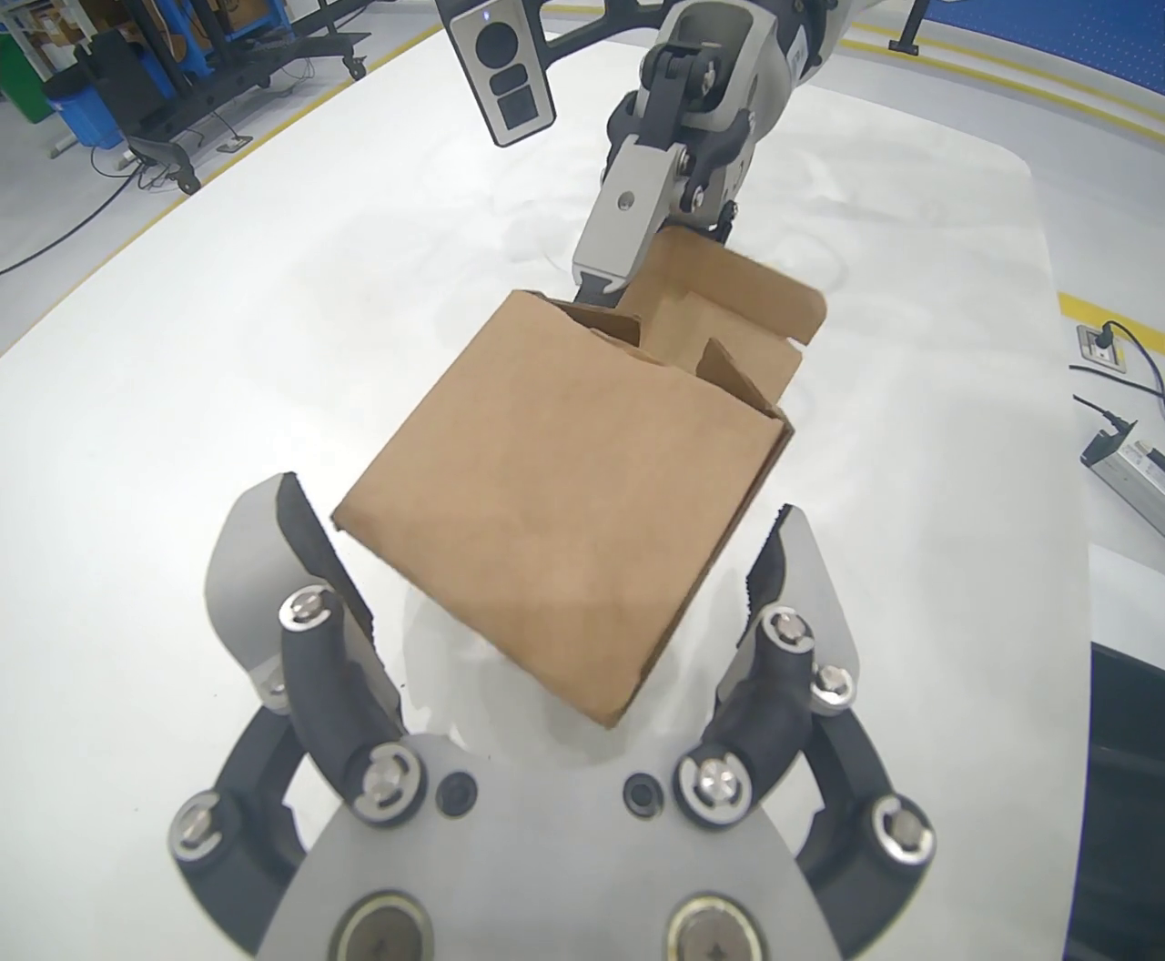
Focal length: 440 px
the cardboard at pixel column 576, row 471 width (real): 3.4 inches
